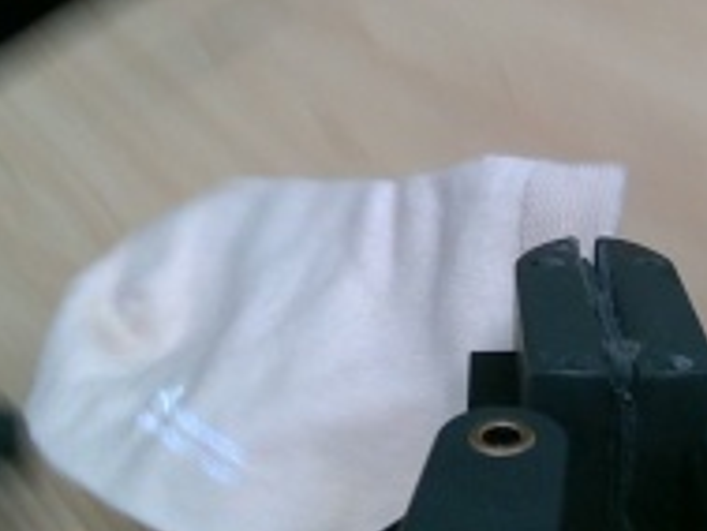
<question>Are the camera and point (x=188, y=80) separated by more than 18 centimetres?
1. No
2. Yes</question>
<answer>2</answer>
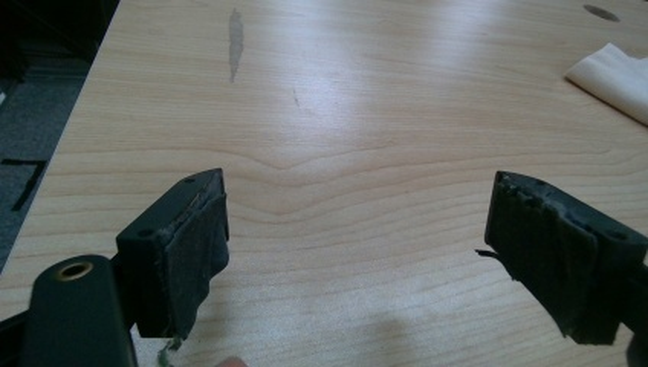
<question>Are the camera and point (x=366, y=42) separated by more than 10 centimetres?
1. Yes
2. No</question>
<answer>1</answer>
